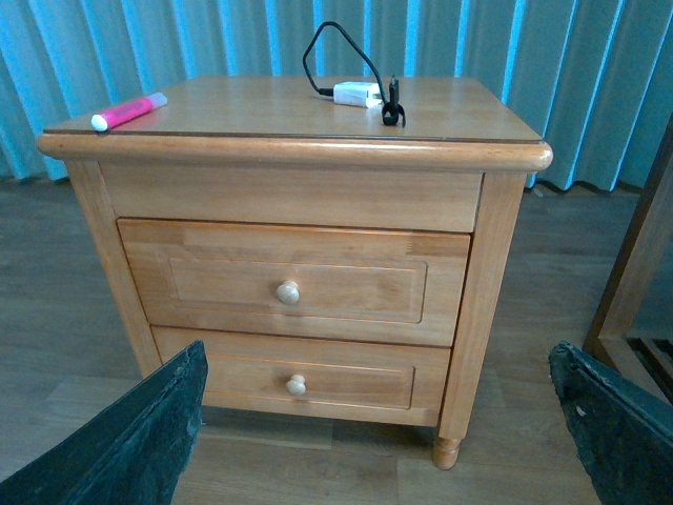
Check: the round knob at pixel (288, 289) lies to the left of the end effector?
yes

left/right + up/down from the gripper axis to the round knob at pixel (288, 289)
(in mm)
The in-plane displacement from the gripper axis to the round knob at pixel (288, 289) amounts to 61 mm to the left and 185 mm down.

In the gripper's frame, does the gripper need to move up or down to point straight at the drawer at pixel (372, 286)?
In gripper coordinates, the vertical direction toward the drawer at pixel (372, 286) is down.

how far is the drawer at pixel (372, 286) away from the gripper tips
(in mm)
The drawer at pixel (372, 286) is located 352 mm from the end effector's fingertips.

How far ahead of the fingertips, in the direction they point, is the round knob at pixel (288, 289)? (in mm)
In the gripper's forward direction, the gap from the tips to the round knob at pixel (288, 289) measures 296 mm.

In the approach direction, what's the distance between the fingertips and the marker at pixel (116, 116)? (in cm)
In the gripper's forward direction, the gap from the tips to the marker at pixel (116, 116) measures 35.4 cm.

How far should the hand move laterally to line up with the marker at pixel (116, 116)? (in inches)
The side offset from the fingertips to the marker at pixel (116, 116) works out to 9.1 in to the left.

